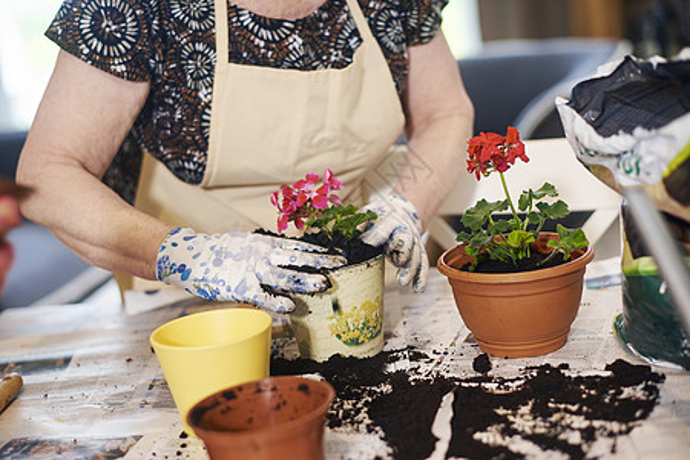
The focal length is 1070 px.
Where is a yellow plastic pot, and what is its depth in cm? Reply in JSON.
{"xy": [212, 353], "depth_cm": 102.2}
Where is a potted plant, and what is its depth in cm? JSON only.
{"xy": [514, 259], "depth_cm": 117.0}
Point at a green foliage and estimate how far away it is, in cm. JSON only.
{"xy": [515, 227], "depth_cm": 120.0}
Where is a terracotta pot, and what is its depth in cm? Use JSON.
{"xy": [517, 302], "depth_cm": 112.4}
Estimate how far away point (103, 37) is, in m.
1.322
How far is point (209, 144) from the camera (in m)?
1.437
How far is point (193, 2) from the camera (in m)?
1.408
